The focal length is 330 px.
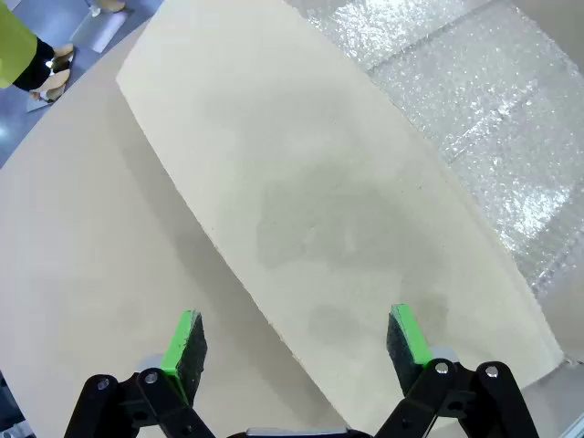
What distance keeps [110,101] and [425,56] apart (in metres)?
0.295

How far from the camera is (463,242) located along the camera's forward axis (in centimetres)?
13.9

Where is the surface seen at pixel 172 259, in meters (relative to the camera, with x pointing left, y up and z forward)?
(0.096, -0.028, 0.253)

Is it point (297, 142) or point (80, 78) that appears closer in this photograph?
point (297, 142)

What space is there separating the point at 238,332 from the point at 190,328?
0.132 m

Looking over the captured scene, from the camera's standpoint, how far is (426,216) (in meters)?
0.145

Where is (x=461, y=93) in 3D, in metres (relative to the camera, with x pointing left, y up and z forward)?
(-0.139, 0.107, 0.231)

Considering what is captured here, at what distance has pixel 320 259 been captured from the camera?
0.561 ft

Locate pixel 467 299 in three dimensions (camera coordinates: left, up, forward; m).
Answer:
(-0.085, -0.036, 0.141)

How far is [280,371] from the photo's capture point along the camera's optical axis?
23.4 centimetres

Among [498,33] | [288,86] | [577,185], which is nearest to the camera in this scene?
[288,86]

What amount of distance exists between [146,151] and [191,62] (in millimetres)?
107

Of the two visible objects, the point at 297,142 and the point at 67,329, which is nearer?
the point at 297,142

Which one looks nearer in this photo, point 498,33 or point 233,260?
point 233,260

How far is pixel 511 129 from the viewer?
0.732 feet

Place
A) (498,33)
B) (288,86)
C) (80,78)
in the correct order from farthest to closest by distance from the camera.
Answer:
(80,78), (498,33), (288,86)

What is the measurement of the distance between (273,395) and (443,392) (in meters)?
0.184

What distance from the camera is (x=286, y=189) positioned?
17.3 centimetres

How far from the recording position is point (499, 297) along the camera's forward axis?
0.134 metres

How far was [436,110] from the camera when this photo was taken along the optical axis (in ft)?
0.761

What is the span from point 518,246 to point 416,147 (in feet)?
0.484

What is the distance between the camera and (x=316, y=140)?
16.2 cm
